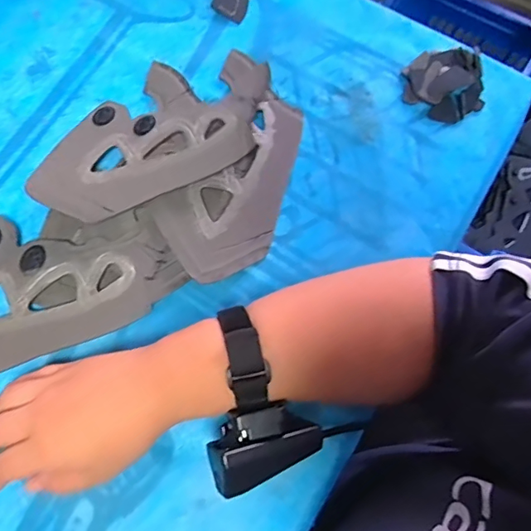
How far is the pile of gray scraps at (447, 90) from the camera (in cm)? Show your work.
Opposite edges: (403, 87), (483, 86)
Physical size ≈ 7.4 cm
Apparent size = √((483 - 403)² + (87 - 86)²) = 80 px
Focal length ≈ 490 px
Depth = focal length × physical size / apparent size = 490 × 7.4 / 80 = 45.3 cm
